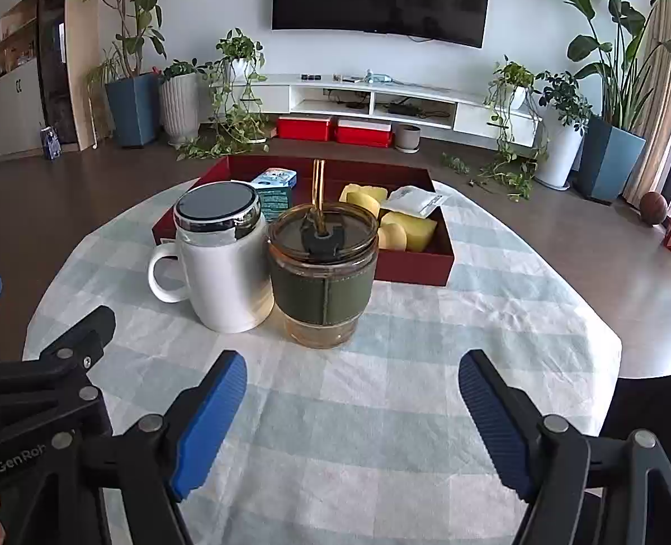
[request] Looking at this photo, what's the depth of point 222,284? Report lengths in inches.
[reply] about 10.7 inches
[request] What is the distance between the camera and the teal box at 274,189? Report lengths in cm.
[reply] about 47.3 centimeters
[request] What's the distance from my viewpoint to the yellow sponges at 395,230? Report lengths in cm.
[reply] about 38.9 centimeters
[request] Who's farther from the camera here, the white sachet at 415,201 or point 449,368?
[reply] the white sachet at 415,201
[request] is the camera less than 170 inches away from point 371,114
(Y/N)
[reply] Y
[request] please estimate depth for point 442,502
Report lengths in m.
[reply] about 0.192 meters
